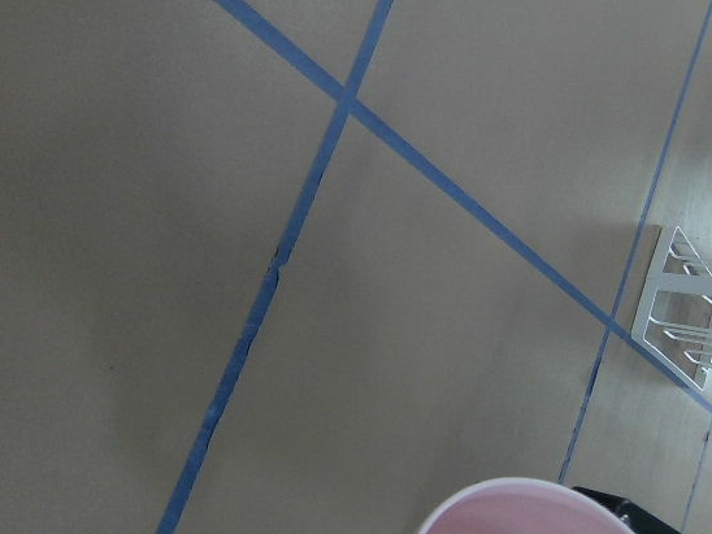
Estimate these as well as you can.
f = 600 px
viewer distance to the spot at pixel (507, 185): 45.4 centimeters
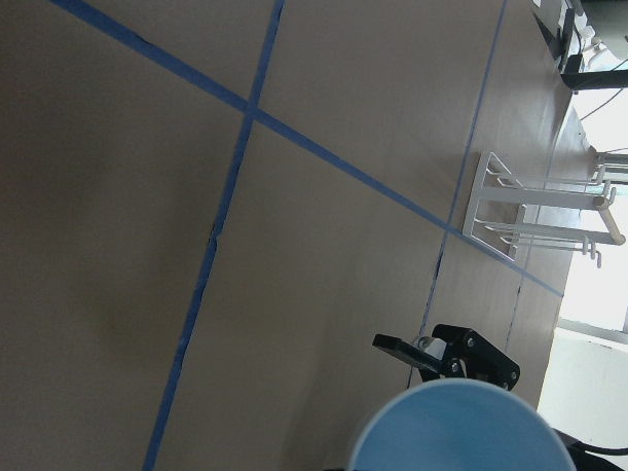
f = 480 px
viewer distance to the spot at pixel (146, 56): 30.1 centimeters
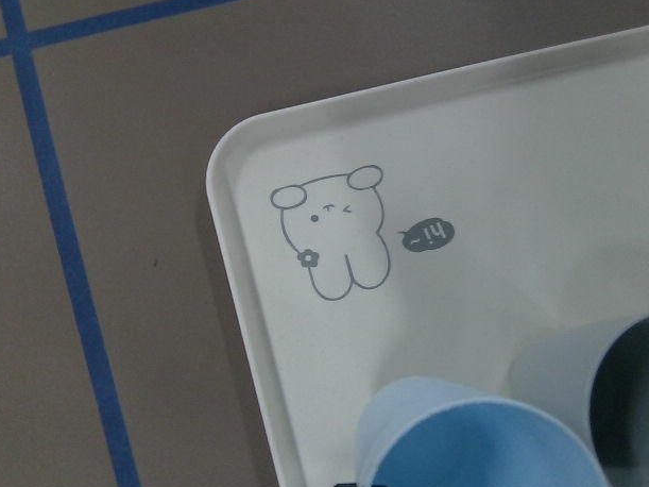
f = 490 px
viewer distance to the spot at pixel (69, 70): 25.8 centimeters
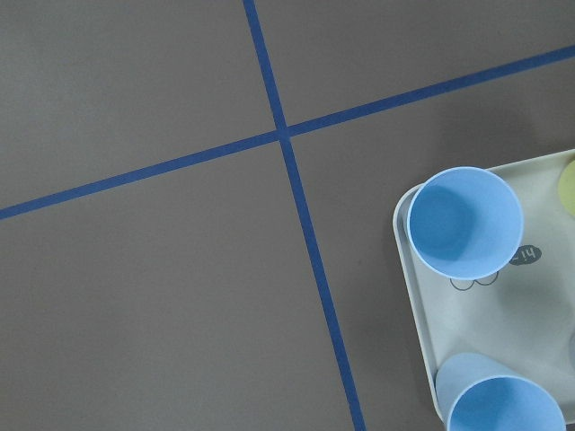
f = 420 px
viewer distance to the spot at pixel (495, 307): 36.1 centimeters
